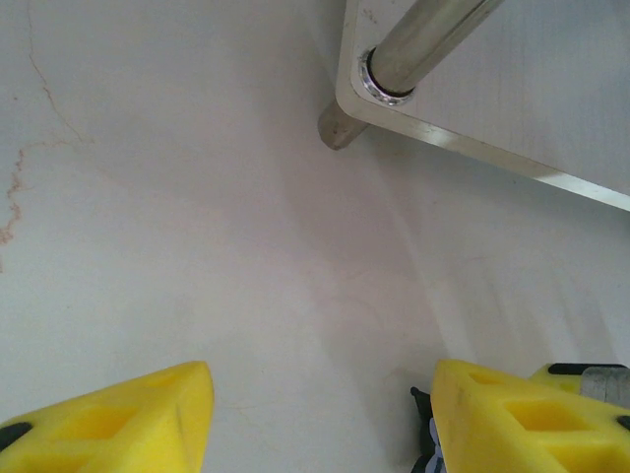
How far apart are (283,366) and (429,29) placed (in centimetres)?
16.9

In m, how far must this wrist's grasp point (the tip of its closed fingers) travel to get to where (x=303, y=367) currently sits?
0.120

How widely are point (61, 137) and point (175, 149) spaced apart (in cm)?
5.3

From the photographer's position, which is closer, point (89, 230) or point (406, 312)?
point (89, 230)

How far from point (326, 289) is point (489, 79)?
14.6 cm

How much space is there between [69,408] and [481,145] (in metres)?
0.201

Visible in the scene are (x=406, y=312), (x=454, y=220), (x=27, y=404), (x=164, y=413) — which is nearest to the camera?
(x=164, y=413)

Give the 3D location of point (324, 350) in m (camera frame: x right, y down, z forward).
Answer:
(0.005, 0.063, 0.214)

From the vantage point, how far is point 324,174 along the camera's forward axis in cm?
23.5

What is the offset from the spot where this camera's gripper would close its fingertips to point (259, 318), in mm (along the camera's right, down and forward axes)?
(-31, 9, 111)

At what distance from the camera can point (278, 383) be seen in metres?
0.202

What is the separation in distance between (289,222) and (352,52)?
0.094 metres

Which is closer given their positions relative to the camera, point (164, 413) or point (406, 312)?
point (164, 413)

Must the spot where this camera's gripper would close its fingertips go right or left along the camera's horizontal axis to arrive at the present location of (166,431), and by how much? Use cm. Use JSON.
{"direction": "left", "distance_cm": 2.8}

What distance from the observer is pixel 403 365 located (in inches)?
9.05

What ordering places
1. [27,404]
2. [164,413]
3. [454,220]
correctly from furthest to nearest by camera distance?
[454,220] > [27,404] > [164,413]

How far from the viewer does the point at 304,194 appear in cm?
22.8

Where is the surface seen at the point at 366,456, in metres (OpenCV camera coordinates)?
(0.028, 0.121, 0.211)

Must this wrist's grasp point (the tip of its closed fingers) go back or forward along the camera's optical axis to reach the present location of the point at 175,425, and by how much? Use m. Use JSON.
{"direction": "back", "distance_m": 0.020}

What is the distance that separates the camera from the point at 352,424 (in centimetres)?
21.2

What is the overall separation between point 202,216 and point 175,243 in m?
0.020

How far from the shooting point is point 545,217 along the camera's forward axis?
11.72 inches

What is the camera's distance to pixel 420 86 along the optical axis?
0.190 metres

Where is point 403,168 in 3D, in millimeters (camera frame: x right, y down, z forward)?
(58, -44, 257)

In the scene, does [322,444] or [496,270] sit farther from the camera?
[496,270]

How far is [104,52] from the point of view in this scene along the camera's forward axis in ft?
0.660

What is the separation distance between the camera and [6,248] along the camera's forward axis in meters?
0.171
